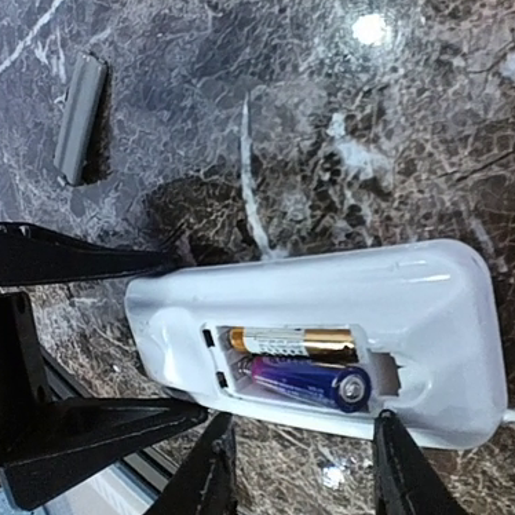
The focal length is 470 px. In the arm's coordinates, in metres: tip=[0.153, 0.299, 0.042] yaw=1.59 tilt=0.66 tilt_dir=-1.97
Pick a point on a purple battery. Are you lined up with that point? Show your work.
Purple battery: at (338, 387)
Spot straight below the gripper: (335, 404)
Offset right in the image ≈ 0.000 m
Offset up in the image ≈ 0.005 m
Image right, in the arm's axes = (cos(yaw), sin(yaw)) = (cos(1.59), sin(1.59)) = (-0.019, 1.000)
Image up, in the arm's axes = (-sin(yaw), cos(yaw)) = (-1.000, -0.019)
Move = offset right * image right + offset up * image up = 0.000 * (-0.019, 1.000) + 0.005 * (-1.000, -0.019) = (-0.005, 0.000) m
Goal = tip + move = (0.153, 0.299) + (-0.005, 0.000) = (0.148, 0.299) m
Distance to move = sqrt((-0.005)^2 + 0.000^2) = 0.005 m
Lined up (within 0.02 m)? 0.005 < 0.02, so yes
